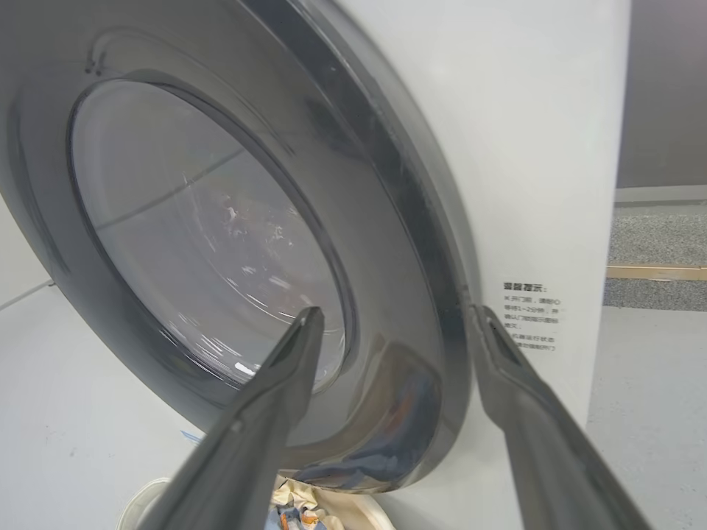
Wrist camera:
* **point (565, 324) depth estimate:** 18.7 cm
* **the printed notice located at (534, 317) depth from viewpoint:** 19.4 cm
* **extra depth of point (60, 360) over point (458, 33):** 114.1 cm
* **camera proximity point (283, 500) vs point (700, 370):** point (283, 500)
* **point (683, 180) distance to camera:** 86.0 cm
